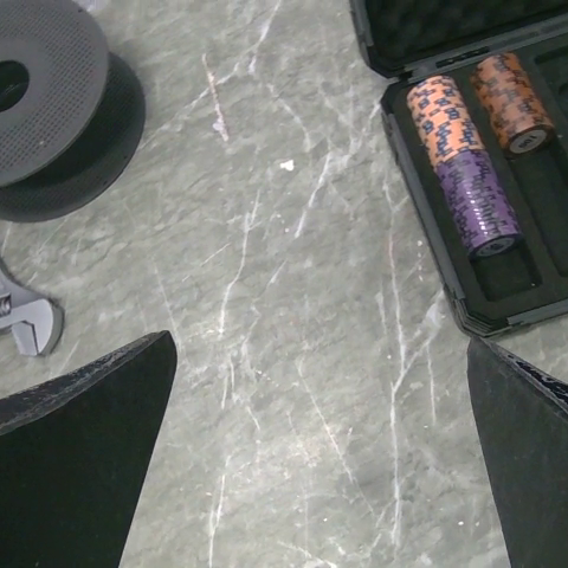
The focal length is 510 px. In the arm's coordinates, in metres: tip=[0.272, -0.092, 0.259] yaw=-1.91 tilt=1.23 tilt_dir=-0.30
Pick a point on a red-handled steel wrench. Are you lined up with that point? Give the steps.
Red-handled steel wrench: at (18, 310)
Going straight down, the gripper lands at: (368, 421)
Offset right in the picture ≈ -0.293 m
Offset up in the picture ≈ 0.088 m
Picture right, in the arm's axes = (cos(yaw), sin(yaw)) = (cos(-1.91), sin(-1.91)) = (-0.333, -0.943)
Picture up, in the arm's axes = (-sin(yaw), cos(yaw)) = (0.943, -0.333)
Move = offset right × picture right + offset up × picture up = -0.293 × (-0.333, -0.943) + 0.088 × (0.943, -0.333) = (0.181, 0.247) m
Goal = tip + move = (0.272, -0.092) + (0.181, 0.247) = (0.453, 0.155) m
Length of the move = √(0.181² + 0.247²) = 0.306 m
Lined up (within 0.02 m)? 0.306 ≥ 0.02, so no
